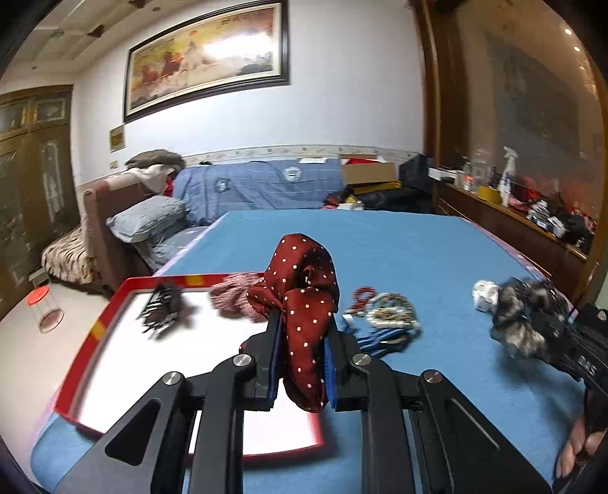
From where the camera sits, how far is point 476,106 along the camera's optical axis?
96.2 centimetres

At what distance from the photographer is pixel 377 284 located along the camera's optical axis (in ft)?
1.230

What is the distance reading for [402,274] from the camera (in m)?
0.398

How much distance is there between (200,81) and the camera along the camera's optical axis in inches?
63.20

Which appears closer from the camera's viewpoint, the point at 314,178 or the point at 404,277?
the point at 404,277

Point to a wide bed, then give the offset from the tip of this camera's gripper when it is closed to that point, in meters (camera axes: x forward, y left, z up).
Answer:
(418, 243), offset (0.392, -0.286, 0.060)

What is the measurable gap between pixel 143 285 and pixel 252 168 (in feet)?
5.343

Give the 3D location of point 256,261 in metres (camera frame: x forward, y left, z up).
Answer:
(0.449, 0.088, -0.014)

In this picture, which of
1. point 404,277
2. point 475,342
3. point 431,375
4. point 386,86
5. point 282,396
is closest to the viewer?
point 431,375

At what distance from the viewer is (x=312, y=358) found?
0.086 metres

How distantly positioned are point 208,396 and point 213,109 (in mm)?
2318

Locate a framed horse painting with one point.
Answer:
(205,57)

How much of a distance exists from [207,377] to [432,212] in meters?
1.646

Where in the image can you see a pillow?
[148, 222]

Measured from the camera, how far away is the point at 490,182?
2.515 feet

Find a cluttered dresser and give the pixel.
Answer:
(513,220)

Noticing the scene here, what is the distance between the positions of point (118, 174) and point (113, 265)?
0.732 m

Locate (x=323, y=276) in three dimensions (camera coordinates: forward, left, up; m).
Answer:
(0.112, -0.010, -0.011)

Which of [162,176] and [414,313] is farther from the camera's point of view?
[162,176]

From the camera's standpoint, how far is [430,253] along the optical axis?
47.3 centimetres

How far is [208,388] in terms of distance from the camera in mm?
60
